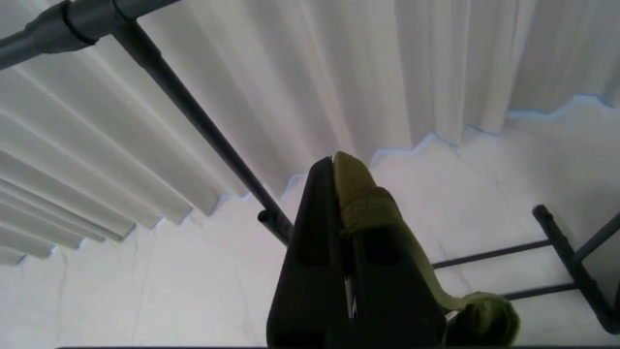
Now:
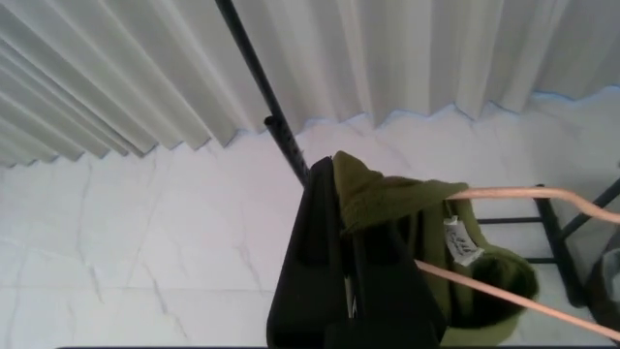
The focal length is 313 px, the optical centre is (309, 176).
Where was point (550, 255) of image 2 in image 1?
[570, 280]
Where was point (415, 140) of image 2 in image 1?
[403, 177]
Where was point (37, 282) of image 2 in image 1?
out of view
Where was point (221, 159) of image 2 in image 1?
[206, 228]
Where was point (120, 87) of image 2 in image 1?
[87, 176]
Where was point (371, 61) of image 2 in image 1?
[347, 110]
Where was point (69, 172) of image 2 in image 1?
[40, 270]
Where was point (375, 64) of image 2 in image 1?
[351, 112]
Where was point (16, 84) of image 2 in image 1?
out of view
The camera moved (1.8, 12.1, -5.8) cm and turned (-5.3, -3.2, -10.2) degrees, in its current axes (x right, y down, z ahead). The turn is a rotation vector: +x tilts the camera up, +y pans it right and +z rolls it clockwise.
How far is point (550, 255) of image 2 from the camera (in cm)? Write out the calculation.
Same point in image 1: (570, 280)
Lens distortion: small
Corrected for the turn = (570, 280) rotated by (5.3, 3.2, 10.2) degrees = (571, 299)
Shift in y = 299 − 255 = 44 px
Pixels from centre = 299 − 176 = 123 px
Depth = (focal length × move down − pixels from centre × move ahead) ÷ shift = (313 × 12.1 − 123 × (-5.8)) ÷ 44 = (3787.3 − (-713.4)) ÷ 44 = 4500.7 ÷ 44 = 102.3 cm
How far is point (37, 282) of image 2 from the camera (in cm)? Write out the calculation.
Same point in image 1: out of view, so can't triangulate
Depth ≈ 148.4 cm
